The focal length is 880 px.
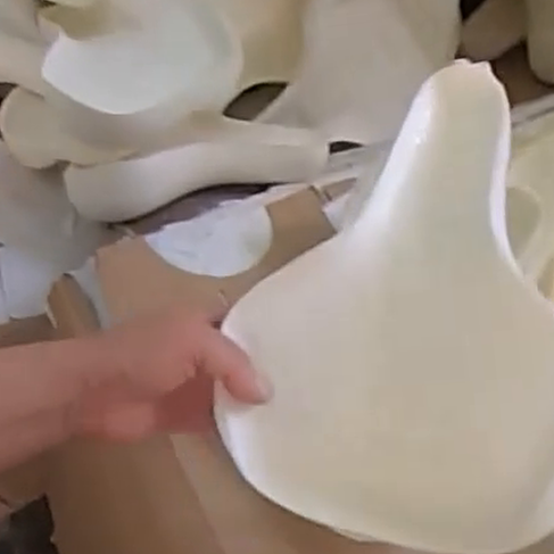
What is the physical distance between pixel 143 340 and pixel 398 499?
0.501ft

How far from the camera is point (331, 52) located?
0.929 metres

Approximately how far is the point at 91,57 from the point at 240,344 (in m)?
0.469

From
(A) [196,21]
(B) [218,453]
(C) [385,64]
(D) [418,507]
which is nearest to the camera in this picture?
(D) [418,507]

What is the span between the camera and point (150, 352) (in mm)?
454

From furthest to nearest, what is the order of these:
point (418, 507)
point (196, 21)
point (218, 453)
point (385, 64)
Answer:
point (385, 64), point (196, 21), point (218, 453), point (418, 507)

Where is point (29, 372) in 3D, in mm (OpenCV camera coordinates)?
(-127, 49, 439)

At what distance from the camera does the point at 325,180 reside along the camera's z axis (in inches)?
33.80

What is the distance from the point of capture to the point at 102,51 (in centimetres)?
83.8

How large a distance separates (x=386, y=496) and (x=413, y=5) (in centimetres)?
81.2

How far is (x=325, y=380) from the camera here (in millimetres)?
462

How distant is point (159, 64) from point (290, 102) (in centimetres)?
20.0

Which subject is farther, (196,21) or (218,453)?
(196,21)

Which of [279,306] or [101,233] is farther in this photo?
[101,233]

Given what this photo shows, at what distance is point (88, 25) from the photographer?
877 millimetres

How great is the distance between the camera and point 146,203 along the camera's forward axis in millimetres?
829

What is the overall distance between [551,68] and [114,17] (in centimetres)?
58.6

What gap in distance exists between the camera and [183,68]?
79.1cm

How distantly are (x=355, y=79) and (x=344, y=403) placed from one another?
554 millimetres

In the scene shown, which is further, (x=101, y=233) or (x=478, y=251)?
(x=101, y=233)

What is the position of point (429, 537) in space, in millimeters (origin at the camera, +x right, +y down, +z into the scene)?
(74, 128, 432)

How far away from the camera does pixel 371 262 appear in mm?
459

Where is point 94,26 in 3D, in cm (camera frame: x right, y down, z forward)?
(-18.3, -25.1, 87.3)
